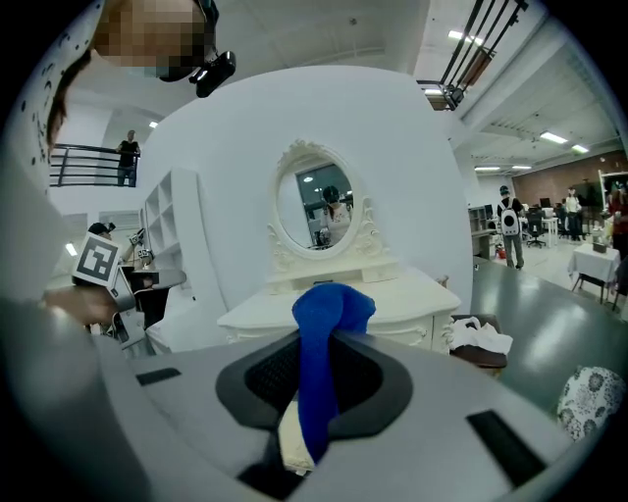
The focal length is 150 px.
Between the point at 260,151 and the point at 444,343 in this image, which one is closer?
the point at 444,343

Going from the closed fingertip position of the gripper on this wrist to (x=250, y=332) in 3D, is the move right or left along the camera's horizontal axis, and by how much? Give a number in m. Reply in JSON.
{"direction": "left", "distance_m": 0.262}

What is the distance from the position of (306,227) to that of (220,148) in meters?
1.00

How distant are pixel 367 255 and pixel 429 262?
1.165 feet

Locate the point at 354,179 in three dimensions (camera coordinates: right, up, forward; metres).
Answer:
(0.198, 0.398, 0.721)

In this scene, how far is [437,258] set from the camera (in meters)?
0.69

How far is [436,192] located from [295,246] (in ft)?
2.77

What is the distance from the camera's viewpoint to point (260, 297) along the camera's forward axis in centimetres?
82.0

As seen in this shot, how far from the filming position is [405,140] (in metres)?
0.63

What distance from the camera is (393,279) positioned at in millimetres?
637

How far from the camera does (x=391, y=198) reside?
0.70 meters

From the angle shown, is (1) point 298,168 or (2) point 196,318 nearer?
(1) point 298,168

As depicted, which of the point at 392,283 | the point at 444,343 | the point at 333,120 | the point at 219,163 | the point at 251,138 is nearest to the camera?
the point at 444,343

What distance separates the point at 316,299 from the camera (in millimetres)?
103

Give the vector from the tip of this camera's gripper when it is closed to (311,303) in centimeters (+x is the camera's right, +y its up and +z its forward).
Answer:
(0.3, 1.9, -0.4)

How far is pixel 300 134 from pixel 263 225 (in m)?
0.61

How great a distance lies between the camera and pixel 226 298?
1133mm

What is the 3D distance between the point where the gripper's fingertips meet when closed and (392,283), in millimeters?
606

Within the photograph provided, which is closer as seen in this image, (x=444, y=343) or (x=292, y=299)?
(x=444, y=343)

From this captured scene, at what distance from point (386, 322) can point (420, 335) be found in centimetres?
13.0

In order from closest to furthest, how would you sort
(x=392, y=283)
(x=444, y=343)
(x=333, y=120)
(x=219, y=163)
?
(x=444, y=343)
(x=392, y=283)
(x=333, y=120)
(x=219, y=163)

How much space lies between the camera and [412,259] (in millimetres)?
721

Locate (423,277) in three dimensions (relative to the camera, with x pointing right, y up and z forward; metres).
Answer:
(0.464, -0.100, 0.566)

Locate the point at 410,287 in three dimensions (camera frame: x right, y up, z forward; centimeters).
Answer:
(36.7, -12.8, 52.1)

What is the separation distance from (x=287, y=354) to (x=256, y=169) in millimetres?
1072

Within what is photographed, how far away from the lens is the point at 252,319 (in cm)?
56.3

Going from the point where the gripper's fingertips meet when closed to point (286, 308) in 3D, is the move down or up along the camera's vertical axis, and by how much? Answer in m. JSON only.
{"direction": "down", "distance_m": 0.176}
